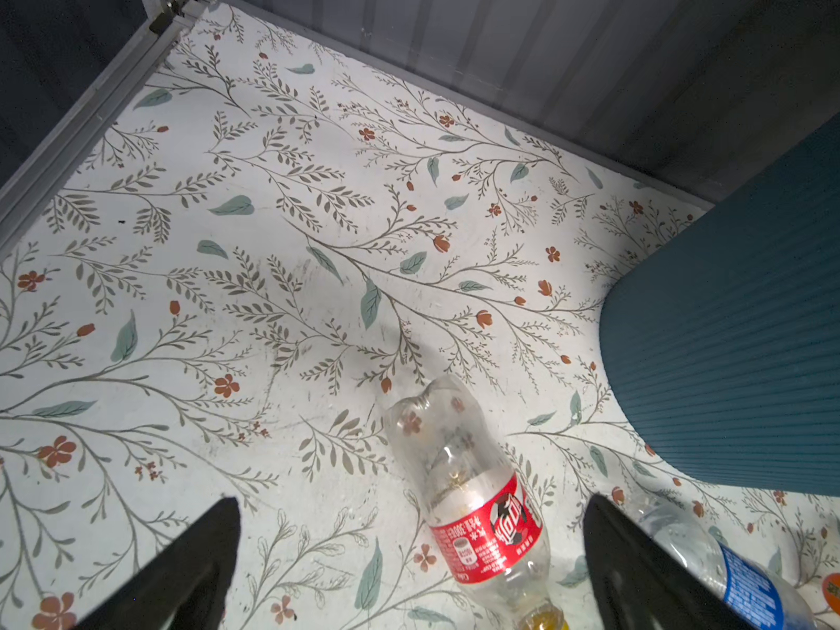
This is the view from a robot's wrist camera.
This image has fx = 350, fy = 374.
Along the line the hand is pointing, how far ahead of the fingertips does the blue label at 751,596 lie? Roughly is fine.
2 inches.

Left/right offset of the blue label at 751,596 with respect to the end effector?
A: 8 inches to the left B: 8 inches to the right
B: 8 inches to the right

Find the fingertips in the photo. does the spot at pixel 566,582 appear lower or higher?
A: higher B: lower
B: lower

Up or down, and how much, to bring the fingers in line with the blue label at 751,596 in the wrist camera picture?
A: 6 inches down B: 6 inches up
A: 6 inches down

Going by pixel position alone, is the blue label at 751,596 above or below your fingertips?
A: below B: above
A: below

